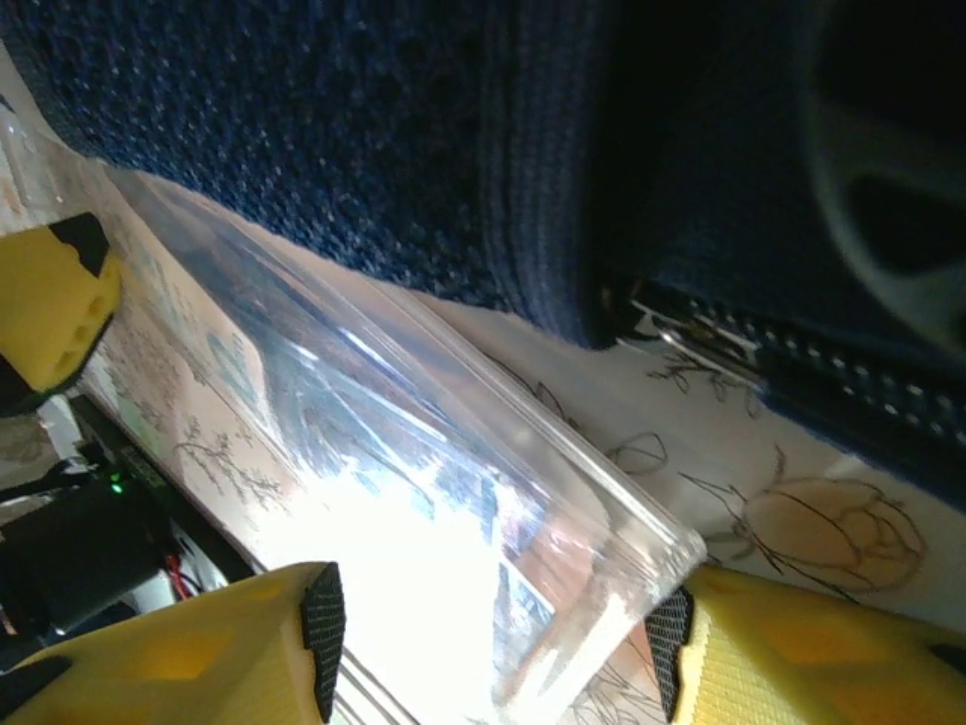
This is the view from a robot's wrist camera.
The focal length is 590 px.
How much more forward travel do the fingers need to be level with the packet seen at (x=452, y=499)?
About 32 millimeters
